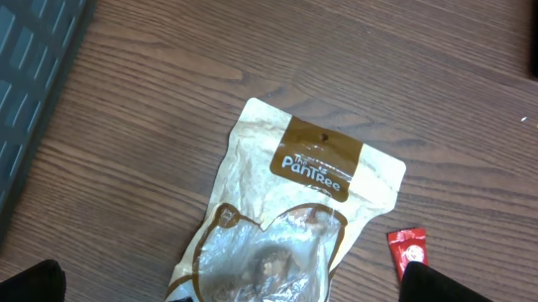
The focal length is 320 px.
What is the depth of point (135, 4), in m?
0.308
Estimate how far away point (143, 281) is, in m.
0.284
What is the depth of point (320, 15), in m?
0.315
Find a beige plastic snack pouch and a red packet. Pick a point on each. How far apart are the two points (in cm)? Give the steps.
Beige plastic snack pouch: pixel (305, 183), depth ≈ 26.7 cm
Red packet: pixel (407, 240), depth ≈ 29.3 cm
Difference across the image ≈ 11.4 cm
Depth difference = 29.3 - 26.7 = 2.6 cm
Distance = sqrt(difference across the image^2 + depth difference^2) = sqrt(11.4^2 + 2.6^2) = 11.7 cm
